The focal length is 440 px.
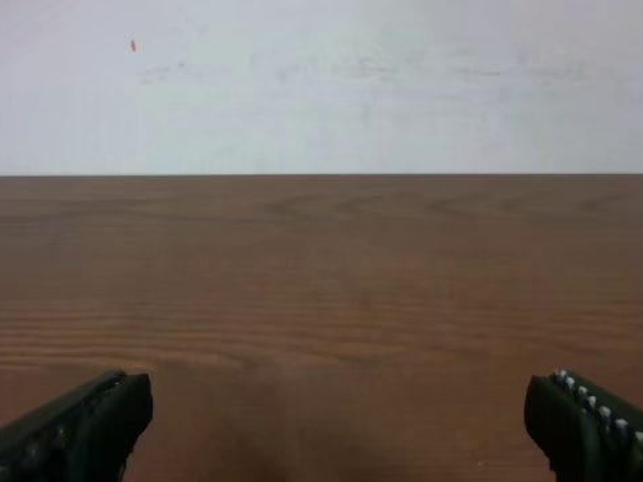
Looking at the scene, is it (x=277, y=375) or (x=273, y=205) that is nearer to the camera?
(x=277, y=375)

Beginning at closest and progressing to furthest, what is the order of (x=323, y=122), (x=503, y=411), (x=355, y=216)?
(x=503, y=411) < (x=355, y=216) < (x=323, y=122)

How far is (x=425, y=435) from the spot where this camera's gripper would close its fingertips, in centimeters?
20.2

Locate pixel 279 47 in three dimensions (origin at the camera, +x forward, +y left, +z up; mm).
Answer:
(533, 51, 236)

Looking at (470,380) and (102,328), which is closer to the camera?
(470,380)

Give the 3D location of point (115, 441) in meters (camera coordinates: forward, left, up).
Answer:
(0.082, 0.038, -0.037)

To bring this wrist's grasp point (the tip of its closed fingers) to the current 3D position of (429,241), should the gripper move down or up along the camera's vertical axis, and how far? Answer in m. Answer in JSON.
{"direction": "up", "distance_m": 0.033}

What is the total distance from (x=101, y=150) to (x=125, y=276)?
10.42 inches

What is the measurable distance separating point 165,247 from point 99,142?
9.20 inches

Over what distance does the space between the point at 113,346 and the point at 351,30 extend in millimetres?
432

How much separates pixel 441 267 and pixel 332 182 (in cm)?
22.3

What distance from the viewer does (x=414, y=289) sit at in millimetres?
393

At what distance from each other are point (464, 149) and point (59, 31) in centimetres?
52.8

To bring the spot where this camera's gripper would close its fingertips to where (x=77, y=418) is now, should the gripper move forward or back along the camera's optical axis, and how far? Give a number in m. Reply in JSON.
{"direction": "back", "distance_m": 0.022}

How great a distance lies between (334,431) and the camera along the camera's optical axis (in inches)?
10.66

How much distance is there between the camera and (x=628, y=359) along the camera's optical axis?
1.043 ft

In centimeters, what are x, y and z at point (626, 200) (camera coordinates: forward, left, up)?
(55.3, -40.4, 5.4)

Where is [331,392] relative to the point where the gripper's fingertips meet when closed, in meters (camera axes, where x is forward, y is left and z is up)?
(0.201, -0.004, -0.070)

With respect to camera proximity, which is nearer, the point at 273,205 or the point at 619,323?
the point at 619,323

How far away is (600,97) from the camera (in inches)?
22.55

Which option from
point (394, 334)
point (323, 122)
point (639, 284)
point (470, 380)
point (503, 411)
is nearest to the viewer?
point (503, 411)

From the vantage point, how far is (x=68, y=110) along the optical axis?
567 millimetres

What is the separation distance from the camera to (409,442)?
264mm

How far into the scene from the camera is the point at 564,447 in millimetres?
79

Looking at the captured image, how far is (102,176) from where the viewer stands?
60.9cm

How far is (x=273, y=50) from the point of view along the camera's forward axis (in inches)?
21.06

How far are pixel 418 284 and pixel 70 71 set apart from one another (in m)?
0.489
